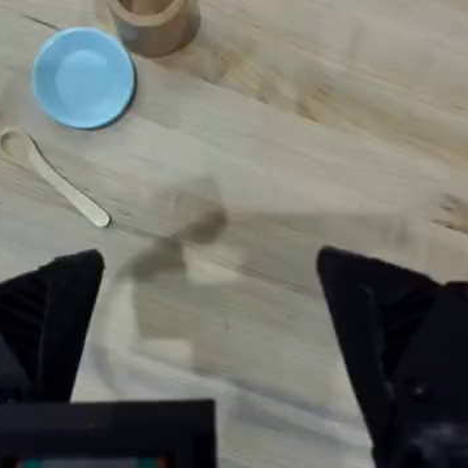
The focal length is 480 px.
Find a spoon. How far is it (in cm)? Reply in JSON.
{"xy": [53, 176], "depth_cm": 38.1}
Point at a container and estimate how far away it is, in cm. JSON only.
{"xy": [155, 20], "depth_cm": 32.8}
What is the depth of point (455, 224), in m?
0.395
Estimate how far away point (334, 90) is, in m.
0.392
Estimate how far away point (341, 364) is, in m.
0.390
